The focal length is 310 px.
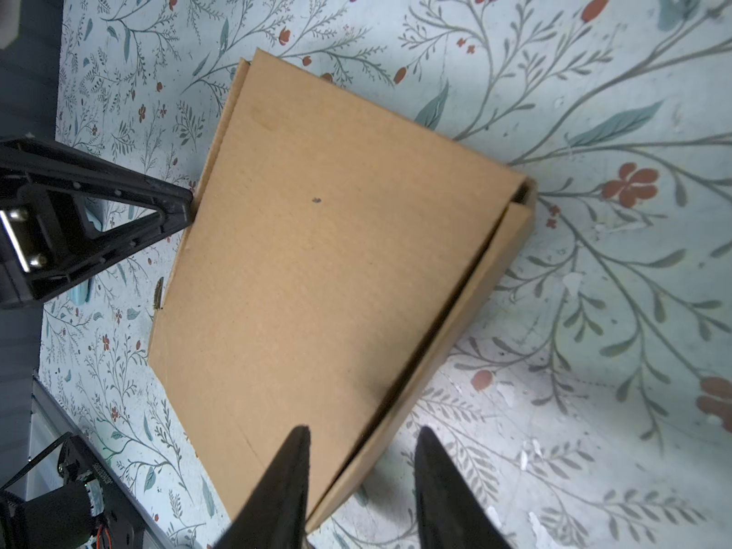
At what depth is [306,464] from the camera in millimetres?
80

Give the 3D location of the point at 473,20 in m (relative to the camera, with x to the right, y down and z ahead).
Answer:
(0.052, -0.114, 0.146)

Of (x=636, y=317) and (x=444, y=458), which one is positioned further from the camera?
(x=636, y=317)

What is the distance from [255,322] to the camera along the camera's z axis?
0.146 meters

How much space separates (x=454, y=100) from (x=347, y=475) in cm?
16.3

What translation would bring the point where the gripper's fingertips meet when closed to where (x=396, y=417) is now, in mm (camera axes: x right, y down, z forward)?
(11, -2, 14)

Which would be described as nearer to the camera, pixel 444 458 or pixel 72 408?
pixel 444 458

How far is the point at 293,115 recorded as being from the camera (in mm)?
134

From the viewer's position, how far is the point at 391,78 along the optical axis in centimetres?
16.9

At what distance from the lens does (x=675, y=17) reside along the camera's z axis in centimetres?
11.0

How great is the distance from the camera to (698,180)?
0.107 meters

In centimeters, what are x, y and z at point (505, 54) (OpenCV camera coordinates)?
(6.3, -9.3, 13.9)

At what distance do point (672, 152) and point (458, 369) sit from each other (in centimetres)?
11.4

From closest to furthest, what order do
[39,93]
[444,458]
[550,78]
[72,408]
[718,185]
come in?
[444,458] < [718,185] < [550,78] < [72,408] < [39,93]

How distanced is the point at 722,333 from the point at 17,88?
79.1 centimetres

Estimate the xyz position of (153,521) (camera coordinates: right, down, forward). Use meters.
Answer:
(-0.211, 0.228, 0.306)

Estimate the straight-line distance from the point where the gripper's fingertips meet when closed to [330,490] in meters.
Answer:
0.042

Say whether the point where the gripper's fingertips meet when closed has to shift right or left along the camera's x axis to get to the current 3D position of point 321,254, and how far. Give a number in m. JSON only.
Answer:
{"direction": "left", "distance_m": 0.018}

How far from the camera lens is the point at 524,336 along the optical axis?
0.135 metres

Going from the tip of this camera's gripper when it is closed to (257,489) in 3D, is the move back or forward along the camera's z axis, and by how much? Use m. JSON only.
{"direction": "back", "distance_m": 0.028}

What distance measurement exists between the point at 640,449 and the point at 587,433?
16mm

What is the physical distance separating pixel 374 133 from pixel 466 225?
0.048 metres

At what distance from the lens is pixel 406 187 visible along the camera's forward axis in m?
0.106

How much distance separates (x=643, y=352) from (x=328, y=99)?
15.2cm

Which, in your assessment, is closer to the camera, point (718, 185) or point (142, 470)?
point (718, 185)

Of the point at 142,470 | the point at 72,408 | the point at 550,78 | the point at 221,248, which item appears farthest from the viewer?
the point at 72,408

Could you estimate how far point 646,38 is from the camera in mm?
114
